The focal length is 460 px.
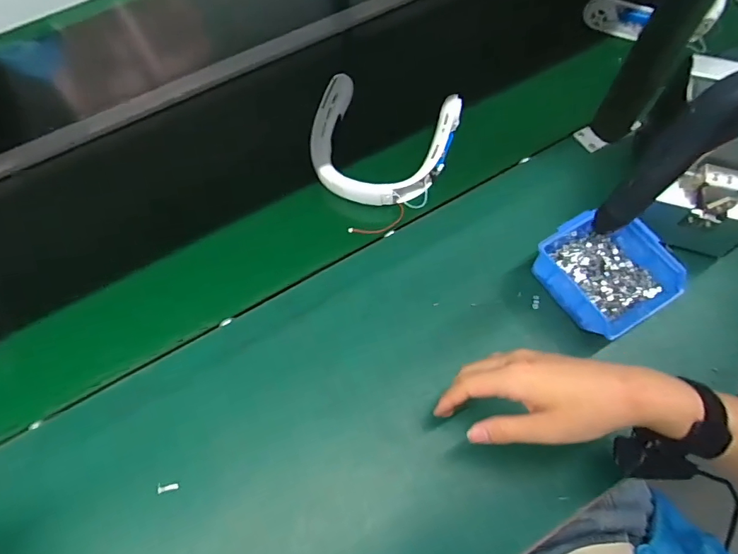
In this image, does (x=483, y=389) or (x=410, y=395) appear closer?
(x=483, y=389)

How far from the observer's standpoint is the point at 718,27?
799 millimetres

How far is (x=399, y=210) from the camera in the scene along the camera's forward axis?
25.82 inches

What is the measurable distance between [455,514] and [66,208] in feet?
2.62

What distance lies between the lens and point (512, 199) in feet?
2.08

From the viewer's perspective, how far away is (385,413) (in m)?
0.58

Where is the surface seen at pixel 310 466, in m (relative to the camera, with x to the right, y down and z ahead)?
(-0.072, 0.235, 0.562)

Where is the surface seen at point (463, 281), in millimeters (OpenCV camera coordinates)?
(124, 6, 598)

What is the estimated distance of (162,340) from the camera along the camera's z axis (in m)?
0.60

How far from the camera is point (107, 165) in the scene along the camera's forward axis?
80.6cm

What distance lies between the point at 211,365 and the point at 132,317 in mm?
117

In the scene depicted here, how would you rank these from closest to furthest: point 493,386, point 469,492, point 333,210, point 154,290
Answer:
point 493,386 < point 469,492 < point 154,290 < point 333,210

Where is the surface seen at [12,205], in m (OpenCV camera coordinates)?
(-0.605, -0.122, 0.773)

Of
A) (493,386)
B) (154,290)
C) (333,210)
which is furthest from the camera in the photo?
(333,210)

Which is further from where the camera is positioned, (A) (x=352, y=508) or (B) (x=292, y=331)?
(B) (x=292, y=331)

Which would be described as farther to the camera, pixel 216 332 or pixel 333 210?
pixel 333 210

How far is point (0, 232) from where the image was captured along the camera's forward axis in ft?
2.53

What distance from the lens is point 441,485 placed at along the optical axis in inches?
21.36

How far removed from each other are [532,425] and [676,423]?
11.7 cm

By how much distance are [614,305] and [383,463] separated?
0.35 meters

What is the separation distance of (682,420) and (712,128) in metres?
0.23

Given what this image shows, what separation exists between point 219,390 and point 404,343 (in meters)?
0.25

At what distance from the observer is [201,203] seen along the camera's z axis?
2.863 ft
